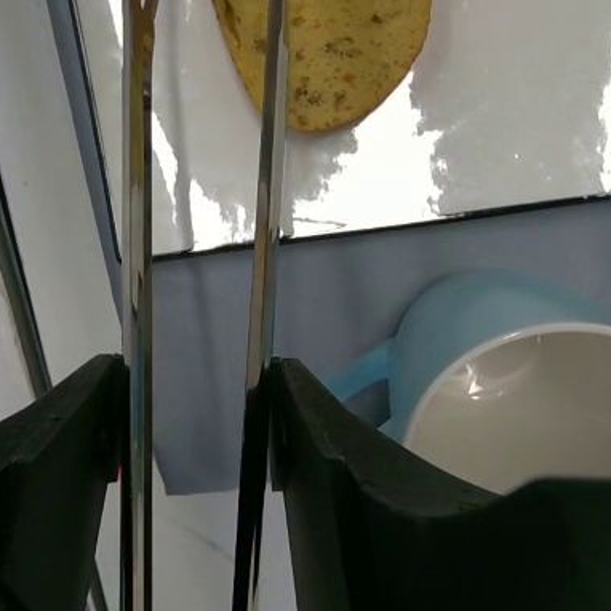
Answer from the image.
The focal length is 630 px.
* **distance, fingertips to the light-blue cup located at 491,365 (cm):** 16.7
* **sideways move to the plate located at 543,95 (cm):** right: 12.1
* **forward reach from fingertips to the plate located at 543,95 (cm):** 11.7
